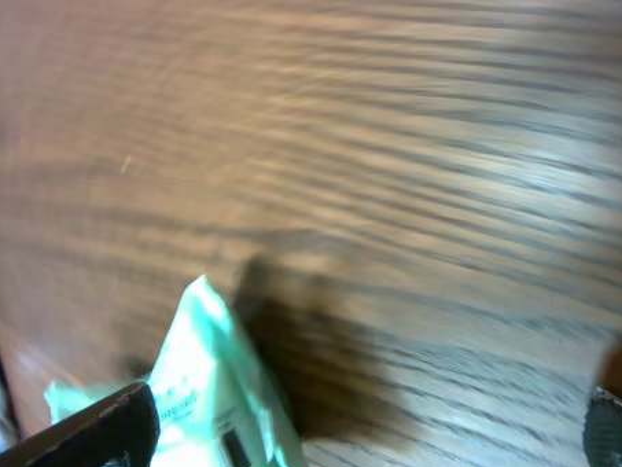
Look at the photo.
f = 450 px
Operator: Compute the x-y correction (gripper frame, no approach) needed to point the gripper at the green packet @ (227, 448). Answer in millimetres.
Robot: In the tool frame, pointing the fingers straight at the green packet @ (227, 448) calls for a shift of 36 millimetres to the left and 24 millimetres down.
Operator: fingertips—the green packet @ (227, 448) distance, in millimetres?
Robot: The fingertips are 44 millimetres from the green packet @ (227, 448).
